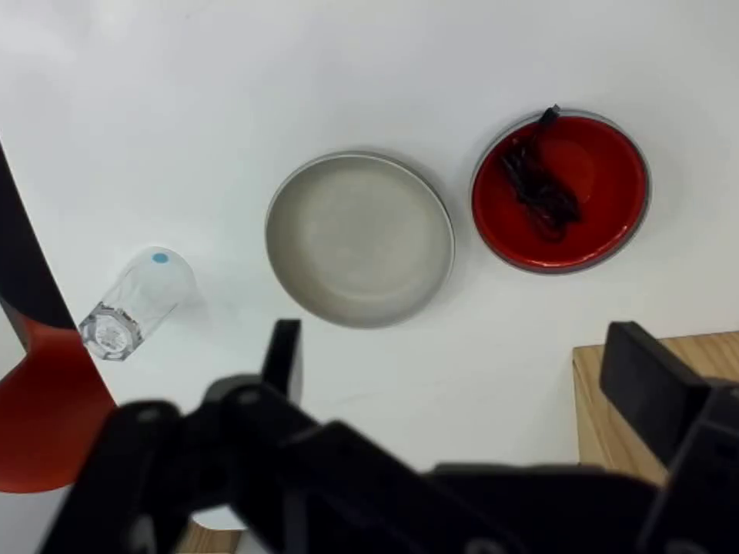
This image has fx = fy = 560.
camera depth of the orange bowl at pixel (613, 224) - 593 millimeters.
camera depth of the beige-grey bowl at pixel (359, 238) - 691 millimeters.
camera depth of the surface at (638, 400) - 144 millimeters.
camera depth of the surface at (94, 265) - 770 millimeters.
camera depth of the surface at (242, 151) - 668 millimeters.
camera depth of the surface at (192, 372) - 842 millimeters.
